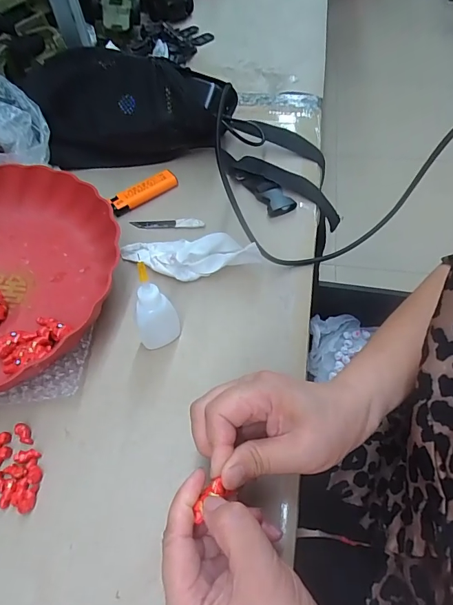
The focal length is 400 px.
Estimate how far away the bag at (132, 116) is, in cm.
46.2
